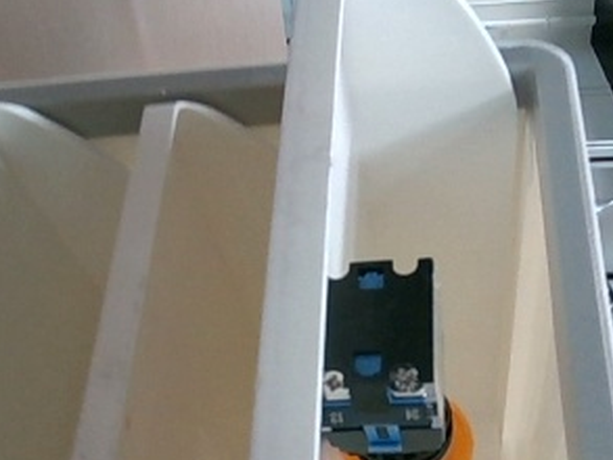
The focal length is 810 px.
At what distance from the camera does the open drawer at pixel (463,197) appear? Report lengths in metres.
It's about 0.304 metres away.
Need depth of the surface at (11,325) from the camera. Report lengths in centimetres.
Somewhere near 29.4 centimetres.
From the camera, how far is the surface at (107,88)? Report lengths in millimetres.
Estimated at 294 millimetres.
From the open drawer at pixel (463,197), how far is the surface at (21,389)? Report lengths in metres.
It's about 0.177 metres.
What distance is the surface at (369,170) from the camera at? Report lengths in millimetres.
Depth: 295 millimetres.
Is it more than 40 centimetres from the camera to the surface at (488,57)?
No.
